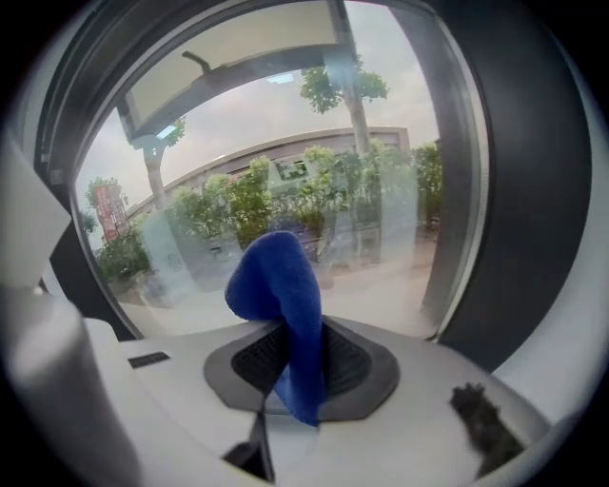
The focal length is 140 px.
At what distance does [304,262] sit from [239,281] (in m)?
0.053

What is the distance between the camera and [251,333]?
0.070 meters

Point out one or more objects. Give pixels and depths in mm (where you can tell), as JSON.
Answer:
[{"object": "blue cloth", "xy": [279, 281], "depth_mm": 93}, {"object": "window glass", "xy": [284, 161]}]

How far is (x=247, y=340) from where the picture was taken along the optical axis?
63 mm

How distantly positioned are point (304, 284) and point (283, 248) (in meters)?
0.029

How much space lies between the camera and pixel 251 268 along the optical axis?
0.099 meters

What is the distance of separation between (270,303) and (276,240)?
0.157 feet

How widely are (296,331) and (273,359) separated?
2.4 centimetres

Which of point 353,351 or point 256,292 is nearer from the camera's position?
point 353,351

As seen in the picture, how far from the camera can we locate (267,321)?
89 mm

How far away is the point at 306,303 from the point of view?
8.8cm

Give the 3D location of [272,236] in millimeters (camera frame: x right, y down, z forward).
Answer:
(-23, -5, 99)

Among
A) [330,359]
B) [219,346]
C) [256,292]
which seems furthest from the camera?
[256,292]

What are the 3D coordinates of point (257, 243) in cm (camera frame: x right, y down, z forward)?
(-3.4, 0.0, 9.7)

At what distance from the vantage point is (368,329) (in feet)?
0.243

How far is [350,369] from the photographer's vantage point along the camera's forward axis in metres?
0.061

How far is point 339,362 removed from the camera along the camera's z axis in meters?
0.070

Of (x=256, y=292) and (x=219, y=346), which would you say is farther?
(x=256, y=292)
